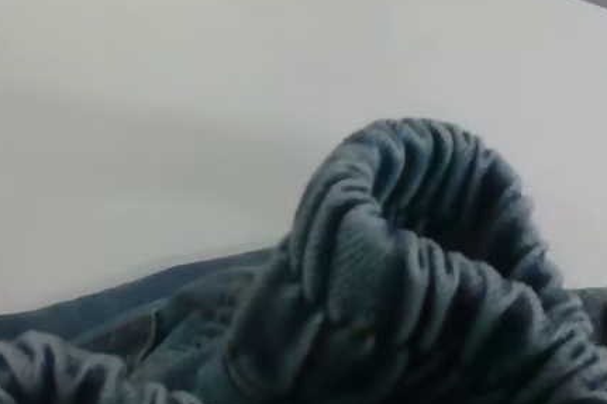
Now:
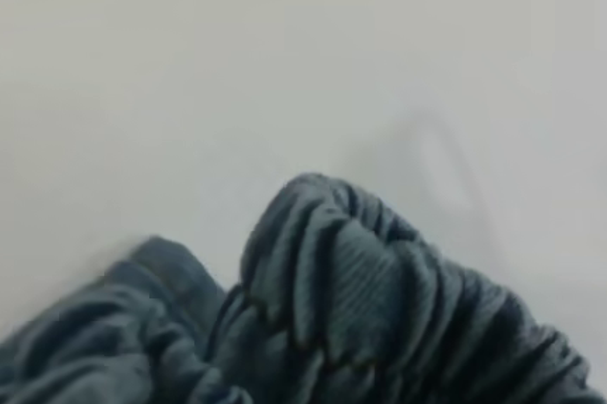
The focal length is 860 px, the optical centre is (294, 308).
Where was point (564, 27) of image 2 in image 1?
out of view
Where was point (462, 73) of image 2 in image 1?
out of view
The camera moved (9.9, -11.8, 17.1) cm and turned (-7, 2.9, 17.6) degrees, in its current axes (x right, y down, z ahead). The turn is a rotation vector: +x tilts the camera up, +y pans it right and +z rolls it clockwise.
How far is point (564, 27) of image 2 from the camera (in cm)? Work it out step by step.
In image 1: out of view, so can't triangulate
Depth ≈ 47.9 cm
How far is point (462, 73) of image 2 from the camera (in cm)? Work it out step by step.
In image 1: out of view, so can't triangulate
Depth ≈ 43.0 cm
